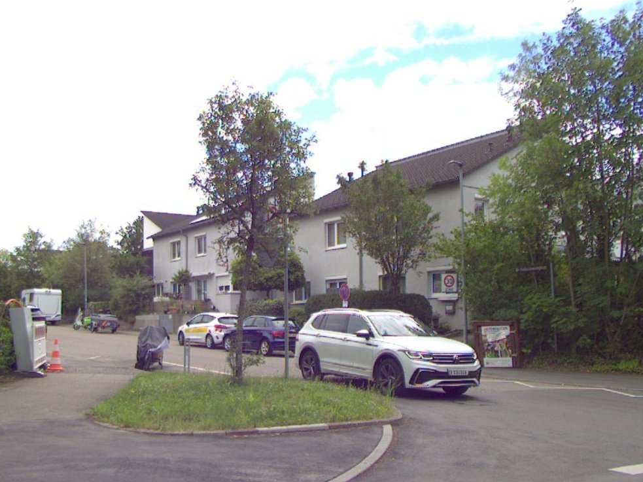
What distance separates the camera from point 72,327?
35.7m

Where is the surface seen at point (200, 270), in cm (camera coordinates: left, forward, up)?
(783, 4103, -180)

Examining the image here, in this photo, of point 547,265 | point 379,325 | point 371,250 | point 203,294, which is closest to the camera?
point 379,325

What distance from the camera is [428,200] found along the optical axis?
1080 inches

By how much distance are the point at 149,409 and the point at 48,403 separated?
1.82m

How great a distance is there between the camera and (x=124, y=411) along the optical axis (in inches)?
301

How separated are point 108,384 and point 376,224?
1538cm

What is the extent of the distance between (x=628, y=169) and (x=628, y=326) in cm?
425

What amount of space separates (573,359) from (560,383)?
184 inches

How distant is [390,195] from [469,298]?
5.17m

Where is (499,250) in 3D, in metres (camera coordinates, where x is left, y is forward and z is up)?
(-5.76, 22.32, -0.36)

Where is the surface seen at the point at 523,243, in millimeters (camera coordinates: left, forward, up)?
(-6242, 21398, -139)

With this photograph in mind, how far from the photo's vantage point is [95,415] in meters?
7.74

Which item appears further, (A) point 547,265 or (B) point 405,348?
(A) point 547,265

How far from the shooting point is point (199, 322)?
26.4m

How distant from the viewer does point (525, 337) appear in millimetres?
20140

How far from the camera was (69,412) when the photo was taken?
26.6 feet

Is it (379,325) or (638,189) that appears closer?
(379,325)

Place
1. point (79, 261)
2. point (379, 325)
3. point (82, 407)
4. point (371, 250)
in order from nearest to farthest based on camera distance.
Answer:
point (82, 407), point (379, 325), point (371, 250), point (79, 261)

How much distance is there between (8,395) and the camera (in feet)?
30.3

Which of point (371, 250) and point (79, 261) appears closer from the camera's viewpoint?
point (371, 250)

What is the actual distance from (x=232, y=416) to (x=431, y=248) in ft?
53.3

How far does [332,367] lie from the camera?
13.8 m
